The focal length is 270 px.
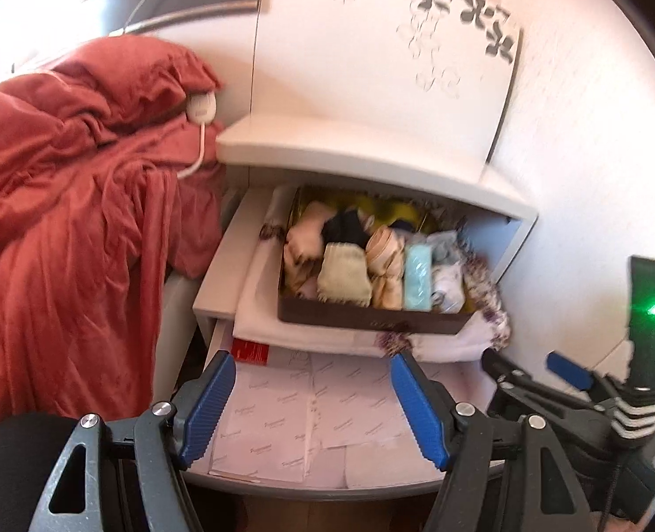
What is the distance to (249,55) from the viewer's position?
0.397 m

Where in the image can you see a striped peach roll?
(385, 255)

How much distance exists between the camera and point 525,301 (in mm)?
392

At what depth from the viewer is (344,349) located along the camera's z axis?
13.56 inches

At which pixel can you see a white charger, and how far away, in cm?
(202, 107), 38.0 cm

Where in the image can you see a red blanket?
[63, 202]

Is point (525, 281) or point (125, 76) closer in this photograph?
point (125, 76)

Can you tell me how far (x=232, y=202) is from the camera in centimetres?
54.9

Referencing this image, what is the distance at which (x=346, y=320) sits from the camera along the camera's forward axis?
33.9 centimetres

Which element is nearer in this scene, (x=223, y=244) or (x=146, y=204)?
(x=146, y=204)

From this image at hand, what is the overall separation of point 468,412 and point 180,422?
0.295ft

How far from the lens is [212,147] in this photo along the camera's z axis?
37.9 centimetres

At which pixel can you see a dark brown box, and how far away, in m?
[376,321], 0.343 m

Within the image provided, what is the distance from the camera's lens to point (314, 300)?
317 mm

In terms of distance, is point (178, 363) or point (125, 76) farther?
point (178, 363)

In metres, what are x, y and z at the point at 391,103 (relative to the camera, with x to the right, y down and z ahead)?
(0.133, -0.327, 0.469)

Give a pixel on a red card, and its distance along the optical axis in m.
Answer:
[250, 352], 0.402 m

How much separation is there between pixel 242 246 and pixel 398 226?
26.9 centimetres

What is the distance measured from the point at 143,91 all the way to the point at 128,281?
0.283m

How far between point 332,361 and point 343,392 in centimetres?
5.7

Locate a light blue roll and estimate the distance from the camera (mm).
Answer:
(418, 277), 354 mm

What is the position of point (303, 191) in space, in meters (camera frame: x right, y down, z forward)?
(-0.047, -0.147, 0.525)

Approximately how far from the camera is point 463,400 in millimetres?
401
